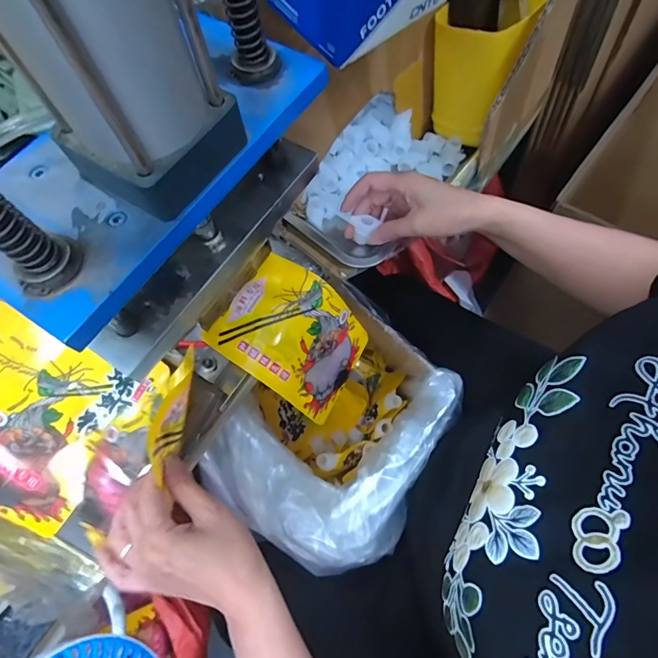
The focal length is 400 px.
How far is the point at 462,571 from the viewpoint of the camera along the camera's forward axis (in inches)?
9.29

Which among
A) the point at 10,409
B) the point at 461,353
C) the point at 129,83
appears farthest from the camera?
the point at 461,353

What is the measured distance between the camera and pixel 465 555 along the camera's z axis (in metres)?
0.242

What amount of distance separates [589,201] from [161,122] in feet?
4.611

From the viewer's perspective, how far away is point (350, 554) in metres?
0.448

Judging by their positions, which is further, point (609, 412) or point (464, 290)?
point (464, 290)

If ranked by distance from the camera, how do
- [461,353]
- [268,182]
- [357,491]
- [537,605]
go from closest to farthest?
[537,605]
[268,182]
[357,491]
[461,353]

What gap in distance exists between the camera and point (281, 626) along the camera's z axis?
279 mm

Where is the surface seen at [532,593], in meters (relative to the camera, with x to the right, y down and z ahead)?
(0.103, 0.134, 0.203)

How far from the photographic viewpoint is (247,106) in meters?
0.250

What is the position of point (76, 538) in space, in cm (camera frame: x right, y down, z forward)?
(-22.0, 18.2, 34.9)

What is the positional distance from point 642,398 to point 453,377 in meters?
0.307

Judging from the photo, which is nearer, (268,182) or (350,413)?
(268,182)

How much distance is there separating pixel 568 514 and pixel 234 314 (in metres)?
0.303

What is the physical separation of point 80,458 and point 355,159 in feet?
1.426

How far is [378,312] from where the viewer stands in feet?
1.975

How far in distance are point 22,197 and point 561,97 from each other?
92.1 centimetres

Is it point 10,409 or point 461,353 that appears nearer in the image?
point 10,409

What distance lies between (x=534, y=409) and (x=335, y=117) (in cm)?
33.6

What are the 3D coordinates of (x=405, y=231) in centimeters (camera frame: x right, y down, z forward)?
(7.8, -10.0, 41.3)

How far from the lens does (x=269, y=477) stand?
506mm

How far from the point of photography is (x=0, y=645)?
342 millimetres

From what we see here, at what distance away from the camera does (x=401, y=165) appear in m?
0.499
